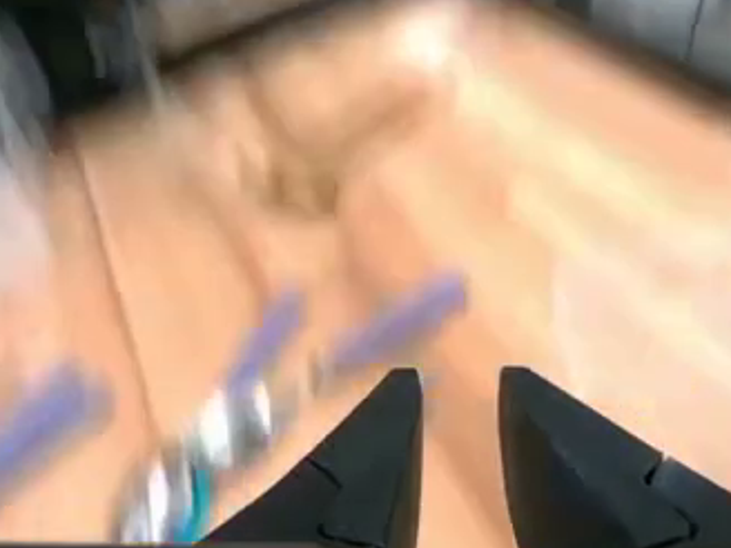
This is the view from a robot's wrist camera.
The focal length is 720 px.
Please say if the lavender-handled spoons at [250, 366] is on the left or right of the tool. Left.
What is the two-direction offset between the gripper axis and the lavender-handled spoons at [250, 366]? 0.089 m to the left, 0.123 m down.
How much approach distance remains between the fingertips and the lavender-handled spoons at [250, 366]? 0.237 m.
